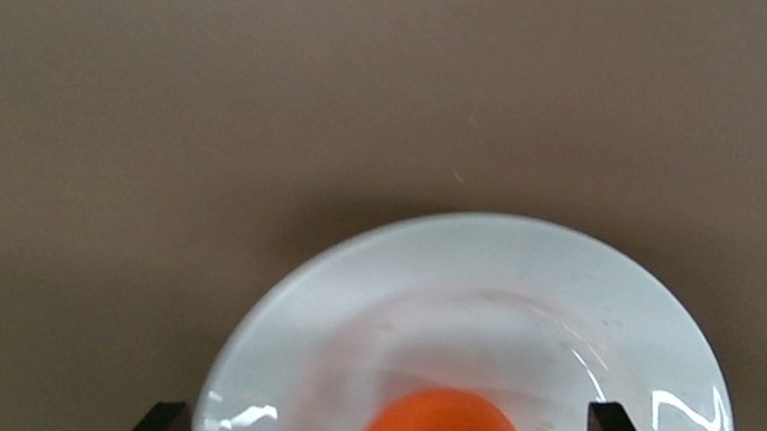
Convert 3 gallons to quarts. 12 quarts.
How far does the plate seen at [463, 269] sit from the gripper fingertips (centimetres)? Approximately 11.6 cm
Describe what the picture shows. A shiny white plate holding a rounded orange object sits on a plain brown surface, with dark gripper tips visible at the bottom edge.
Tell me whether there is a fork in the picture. No, there isn't.
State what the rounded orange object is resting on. A white plate.
